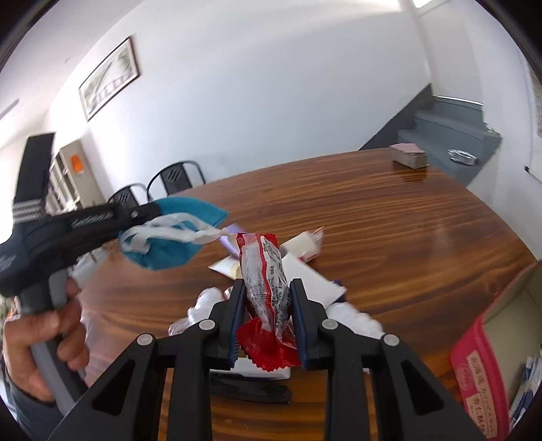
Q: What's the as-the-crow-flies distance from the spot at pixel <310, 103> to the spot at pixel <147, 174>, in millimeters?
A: Roughly 1872 millimeters.
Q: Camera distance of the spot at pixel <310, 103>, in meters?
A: Roughly 1.465 meters.
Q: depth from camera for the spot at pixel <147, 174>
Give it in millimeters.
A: Roughly 2052 millimeters.
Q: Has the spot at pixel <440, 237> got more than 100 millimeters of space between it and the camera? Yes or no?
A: Yes.
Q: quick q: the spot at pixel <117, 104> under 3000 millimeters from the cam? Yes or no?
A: Yes.
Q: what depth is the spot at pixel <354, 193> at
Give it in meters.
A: Roughly 0.397 meters.
